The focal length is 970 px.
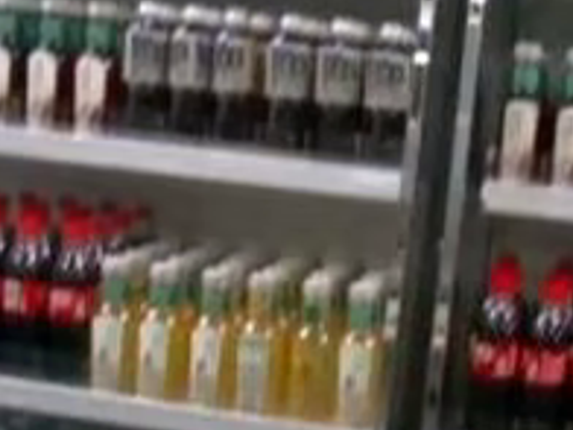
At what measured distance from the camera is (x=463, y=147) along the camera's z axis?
1.203 meters

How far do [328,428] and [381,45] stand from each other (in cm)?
54.0

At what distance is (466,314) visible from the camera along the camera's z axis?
128.6 centimetres

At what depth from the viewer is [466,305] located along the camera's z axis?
4.192 ft

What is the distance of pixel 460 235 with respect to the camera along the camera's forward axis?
1.211 m

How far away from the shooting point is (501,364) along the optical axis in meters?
1.275

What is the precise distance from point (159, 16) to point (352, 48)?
0.942 feet

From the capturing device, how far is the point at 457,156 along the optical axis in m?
1.203

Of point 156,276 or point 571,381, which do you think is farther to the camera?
point 156,276

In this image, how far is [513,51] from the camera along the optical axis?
134.8cm

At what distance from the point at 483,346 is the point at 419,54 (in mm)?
395

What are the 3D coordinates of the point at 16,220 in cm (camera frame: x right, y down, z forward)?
(-40.0, 1.2, 156.4)

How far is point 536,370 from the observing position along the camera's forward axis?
4.159ft

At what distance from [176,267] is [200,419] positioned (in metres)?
0.221

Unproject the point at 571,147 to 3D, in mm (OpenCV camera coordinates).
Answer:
(390, -93, 1289)

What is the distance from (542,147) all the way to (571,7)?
0.280 meters

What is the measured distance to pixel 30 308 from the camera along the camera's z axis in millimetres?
1470

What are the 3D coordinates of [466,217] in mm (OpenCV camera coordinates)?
(233, 4, 1235)

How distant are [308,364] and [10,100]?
592mm
